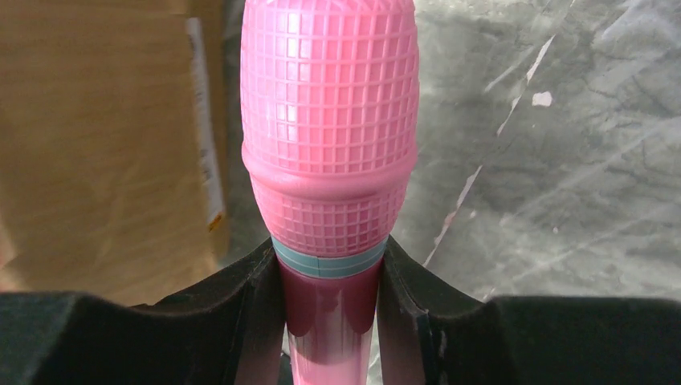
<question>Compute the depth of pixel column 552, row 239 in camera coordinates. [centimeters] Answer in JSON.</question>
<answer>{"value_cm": 16.1}</answer>
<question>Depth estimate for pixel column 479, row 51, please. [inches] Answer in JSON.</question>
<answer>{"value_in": 5.6}</answer>
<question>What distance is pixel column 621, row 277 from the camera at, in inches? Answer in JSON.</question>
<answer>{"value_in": 6.1}</answer>
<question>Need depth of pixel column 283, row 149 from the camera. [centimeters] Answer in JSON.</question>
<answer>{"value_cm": 7.9}</answer>
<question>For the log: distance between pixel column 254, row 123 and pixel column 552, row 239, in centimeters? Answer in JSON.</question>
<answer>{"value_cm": 14.7}</answer>
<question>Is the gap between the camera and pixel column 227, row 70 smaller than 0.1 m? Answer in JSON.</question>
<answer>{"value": false}</answer>
